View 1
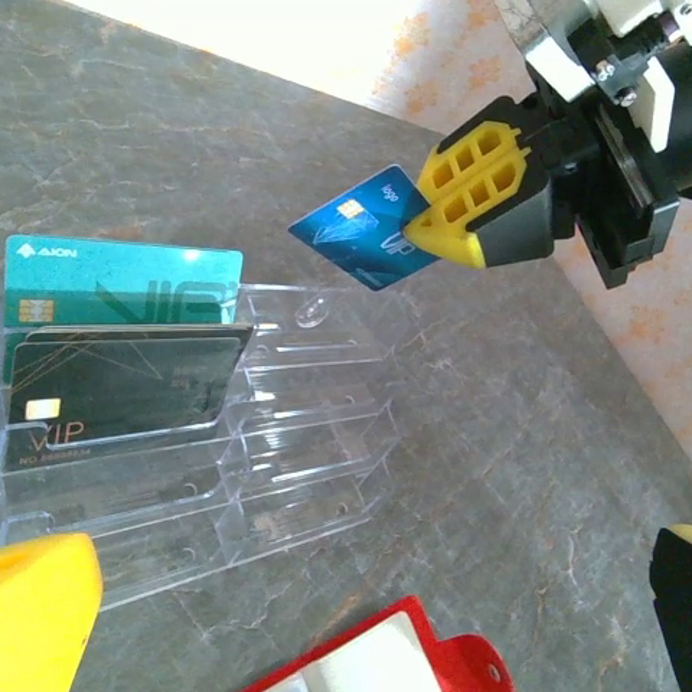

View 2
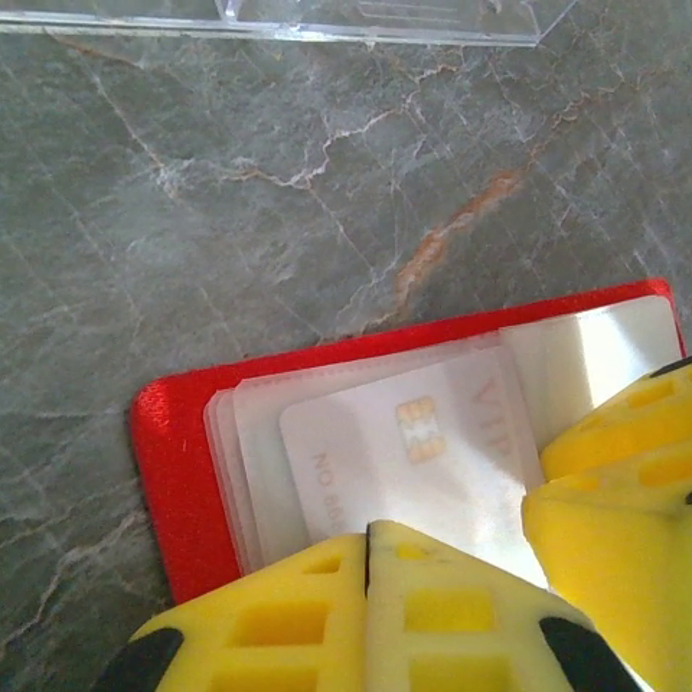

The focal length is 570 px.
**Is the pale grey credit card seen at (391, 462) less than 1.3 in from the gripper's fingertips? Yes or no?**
Yes

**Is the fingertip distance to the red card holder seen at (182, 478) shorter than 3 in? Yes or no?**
Yes

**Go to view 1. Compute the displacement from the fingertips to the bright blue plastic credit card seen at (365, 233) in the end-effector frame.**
0.2 in left, 0.3 in up, 7.3 in forward

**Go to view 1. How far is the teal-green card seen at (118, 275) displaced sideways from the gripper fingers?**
3.9 in left

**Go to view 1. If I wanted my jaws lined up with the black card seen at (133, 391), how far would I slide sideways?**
3.8 in left

